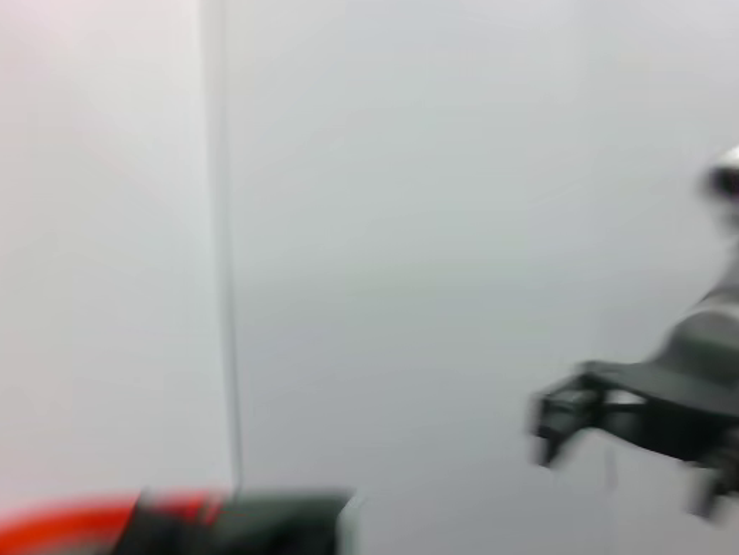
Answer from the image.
- Compared with the blurred orange-red strip near (17,537), is the surface at (572,246) closer to the camera?
A) Yes
B) No
- B)
- How far into the scene is the surface at (608,463), counting from the camera?
A) 1597 mm
B) 441 mm
C) 839 mm
D) 232 mm
- C)
- Is the surface at (66,542) nearer than 400 mm to the camera or not?
A) No
B) Yes
- A)
- Kindly provide the distance between the blurred orange-red strip near (17,537) and the surface at (152,40).
A) 2231 mm
B) 1062 mm
C) 506 mm
D) 4687 mm
- C)
- how far the surface at (66,542) from the surface at (392,110)
A) 529 mm
B) 296 mm
C) 946 mm
- A)
- Camera-to-surface at (392,110) range?
A) 614 mm
B) 904 mm
- B)
- What's the depth of the surface at (583,339) in this frame?
A) 445 mm
B) 853 mm
C) 1636 mm
- B)
- How far is the surface at (358,91) away from the surface at (583,339)?
A) 341 mm
B) 77 mm
C) 162 mm
- A)
